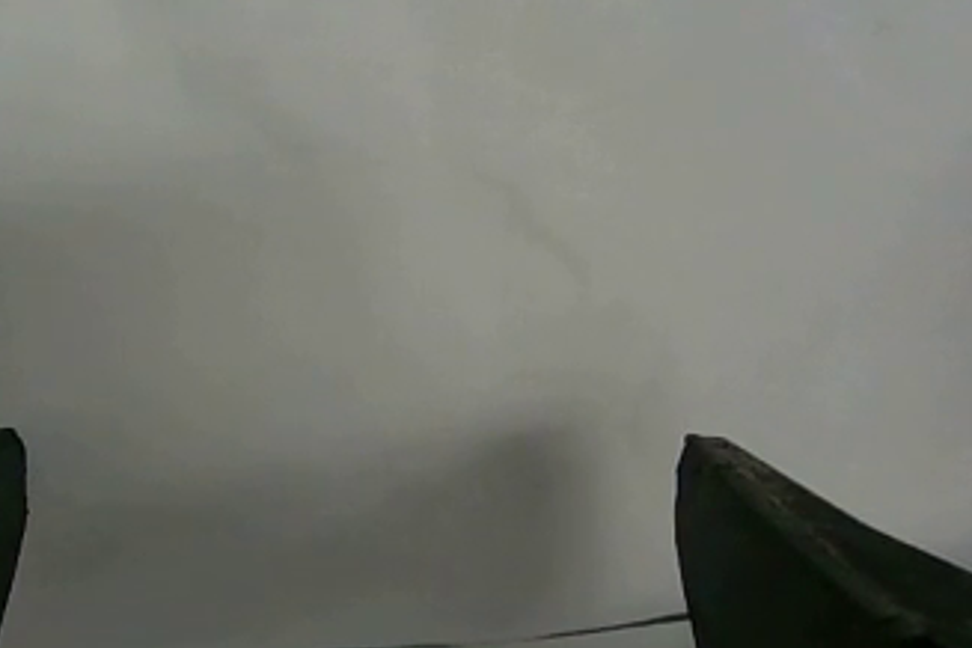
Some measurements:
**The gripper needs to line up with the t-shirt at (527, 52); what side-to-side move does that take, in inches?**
1.1 right

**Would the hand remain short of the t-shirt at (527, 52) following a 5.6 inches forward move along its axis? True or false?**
false

